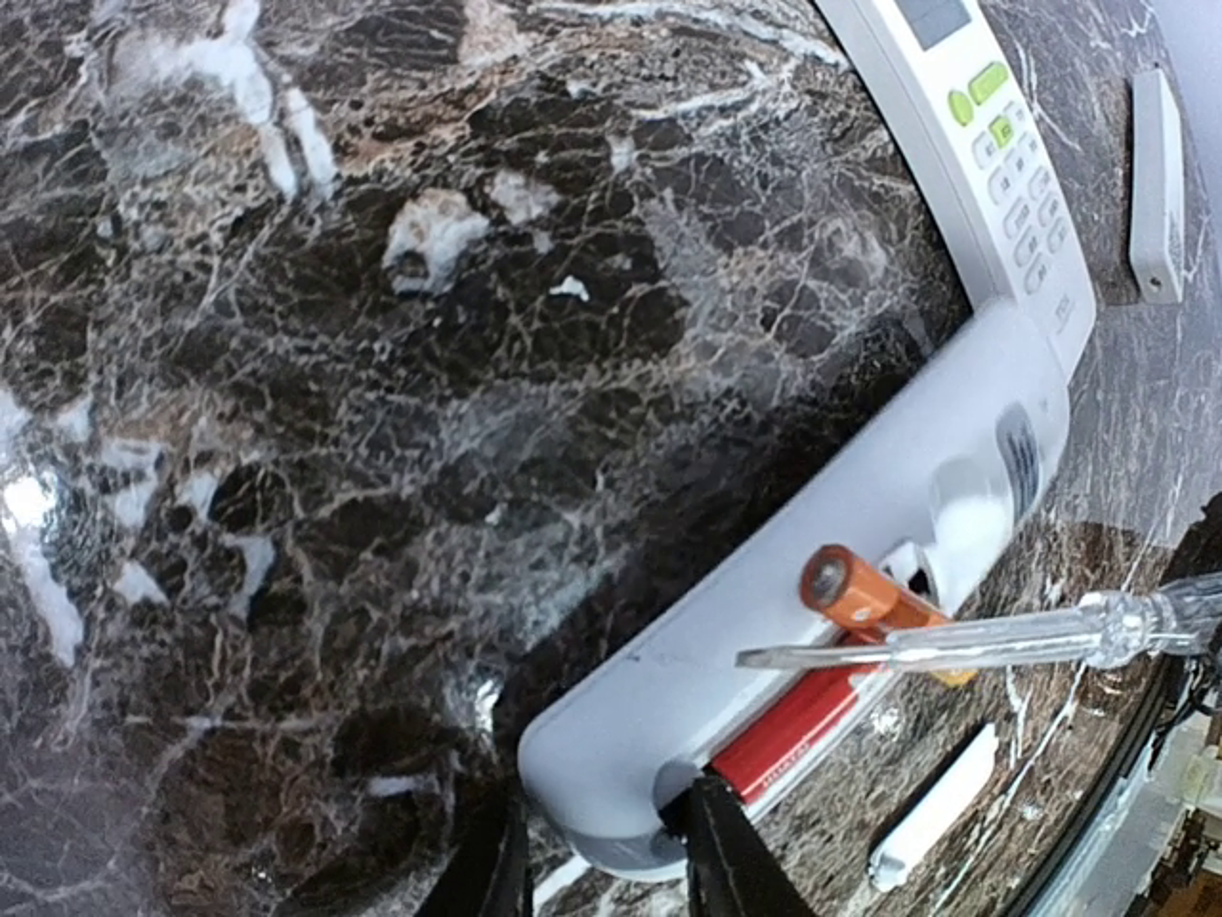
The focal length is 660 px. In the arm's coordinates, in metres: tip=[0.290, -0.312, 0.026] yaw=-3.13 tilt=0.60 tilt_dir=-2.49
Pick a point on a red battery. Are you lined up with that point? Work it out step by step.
Red battery: at (793, 726)
Where the gripper would land if lowered vertically: (610, 808)
Gap right in the image: about 0.026 m
Gap up in the image: about 0.013 m
Image right, in the arm's axes = (cos(yaw), sin(yaw)) = (cos(-3.13), sin(-3.13)) = (-1.000, -0.012)
Image up, in the arm's axes = (-sin(yaw), cos(yaw)) = (0.012, -1.000)
Move = gap right * image right + gap up * image up = 0.026 * (-1.000, -0.012) + 0.013 * (0.012, -1.000) = (-0.026, -0.013) m
Goal = tip + move = (0.290, -0.312) + (-0.026, -0.013) = (0.264, -0.325) m
Length of the move = sqrt((-0.026)^2 + (-0.013)^2) = 0.029 m
Lined up (within 0.02 m)? 0.029 >= 0.02, so no
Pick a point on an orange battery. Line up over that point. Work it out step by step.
Orange battery: at (856, 583)
Where the gripper would land if lowered vertically: (610, 808)
Gap right in the image: about 0.029 m
Gap up in the image: about 0.037 m
Image right, in the arm's axes = (cos(yaw), sin(yaw)) = (cos(-3.13), sin(-3.13)) = (-1.000, -0.012)
Image up, in the arm's axes = (-sin(yaw), cos(yaw)) = (0.012, -1.000)
Move = gap right * image right + gap up * image up = 0.029 * (-1.000, -0.012) + 0.037 * (0.012, -1.000) = (-0.029, -0.037) m
Goal = tip + move = (0.290, -0.312) + (-0.029, -0.037) = (0.261, -0.349) m
Length of the move = sqrt((-0.029)^2 + (-0.037)^2) = 0.047 m
Lined up before the move (within 0.02 m)? 0.047 >= 0.02, so no
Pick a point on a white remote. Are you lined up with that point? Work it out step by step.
White remote: at (917, 478)
Where the gripper would land if lowered vertically: (610, 808)
Gap right in the image: about 0.056 m
Gap up in the image: about 0.049 m
Image right, in the arm's axes = (cos(yaw), sin(yaw)) = (cos(-3.13), sin(-3.13)) = (-1.000, -0.012)
Image up, in the arm's axes = (-sin(yaw), cos(yaw)) = (0.012, -1.000)
Move = gap right * image right + gap up * image up = 0.056 * (-1.000, -0.012) + 0.049 * (0.012, -1.000) = (-0.055, -0.050) m
Goal = tip + move = (0.290, -0.312) + (-0.055, -0.050) = (0.235, -0.362) m
Length of the move = sqrt((-0.055)^2 + (-0.050)^2) = 0.074 m
Lined up (within 0.02 m)? 0.074 >= 0.02, so no
